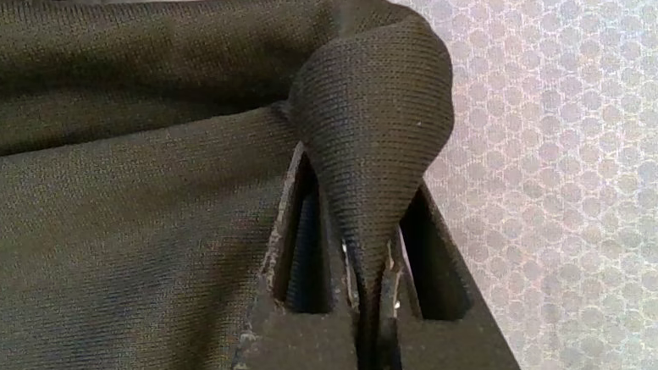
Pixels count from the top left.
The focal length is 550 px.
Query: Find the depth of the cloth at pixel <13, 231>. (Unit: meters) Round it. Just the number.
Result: 0.14
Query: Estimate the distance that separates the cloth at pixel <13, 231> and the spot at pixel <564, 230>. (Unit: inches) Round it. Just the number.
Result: 7
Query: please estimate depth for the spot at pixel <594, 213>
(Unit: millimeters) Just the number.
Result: 180
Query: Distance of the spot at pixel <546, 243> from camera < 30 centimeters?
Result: Yes
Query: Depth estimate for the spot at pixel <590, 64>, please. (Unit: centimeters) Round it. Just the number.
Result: 19
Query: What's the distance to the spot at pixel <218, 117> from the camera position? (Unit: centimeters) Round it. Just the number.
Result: 15
